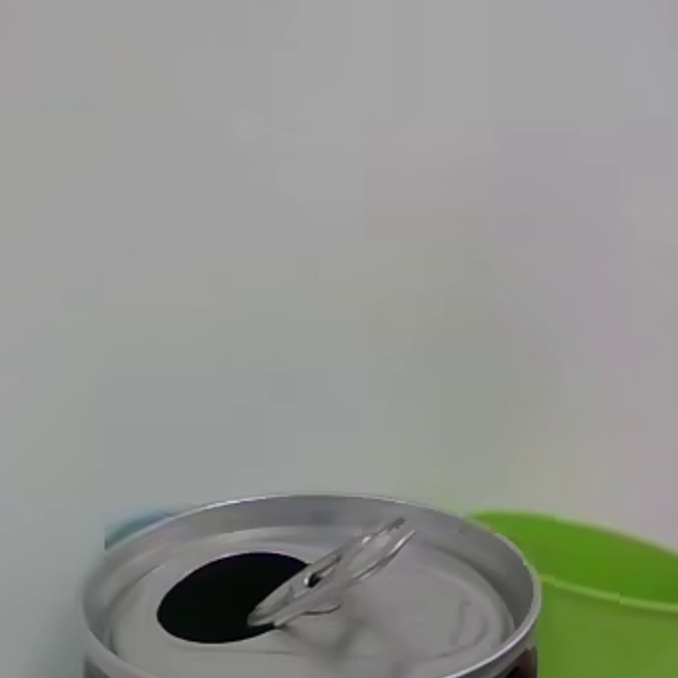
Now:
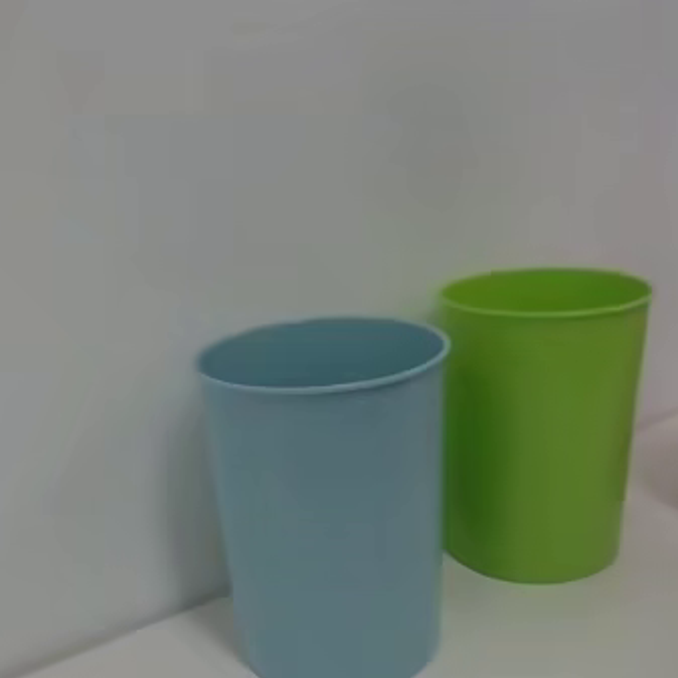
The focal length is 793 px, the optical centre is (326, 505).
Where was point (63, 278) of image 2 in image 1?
out of view
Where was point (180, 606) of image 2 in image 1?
out of view
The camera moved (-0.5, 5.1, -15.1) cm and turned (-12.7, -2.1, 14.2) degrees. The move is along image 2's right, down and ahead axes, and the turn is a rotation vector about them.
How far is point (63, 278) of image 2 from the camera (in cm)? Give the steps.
Match in image 1: out of view, so can't triangulate
Depth by eye ≈ 51.3 cm
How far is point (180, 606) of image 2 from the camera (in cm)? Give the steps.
Match in image 1: out of view, so can't triangulate
Depth by eye ≈ 64.9 cm
